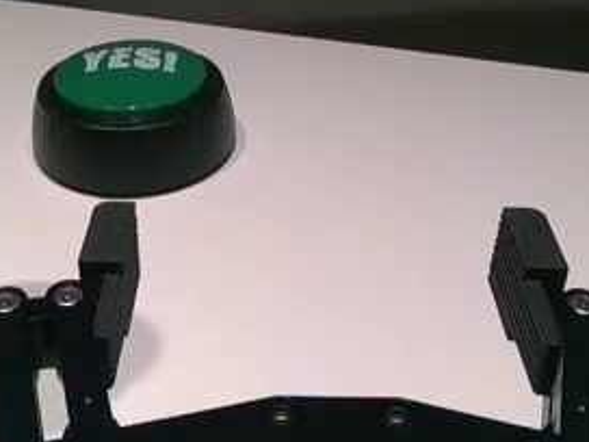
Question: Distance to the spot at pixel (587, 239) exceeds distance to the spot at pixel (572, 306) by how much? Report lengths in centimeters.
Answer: 18.0 cm

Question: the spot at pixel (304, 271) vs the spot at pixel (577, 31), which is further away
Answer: The spot at pixel (577, 31)

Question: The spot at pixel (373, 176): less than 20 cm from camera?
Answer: No

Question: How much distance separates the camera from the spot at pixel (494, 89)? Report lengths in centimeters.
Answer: 42.0 cm

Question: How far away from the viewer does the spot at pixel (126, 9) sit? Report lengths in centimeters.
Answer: 98.6 cm

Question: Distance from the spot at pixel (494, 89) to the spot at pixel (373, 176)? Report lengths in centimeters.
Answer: 10.1 cm

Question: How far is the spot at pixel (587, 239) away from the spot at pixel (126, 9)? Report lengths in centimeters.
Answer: 77.1 cm

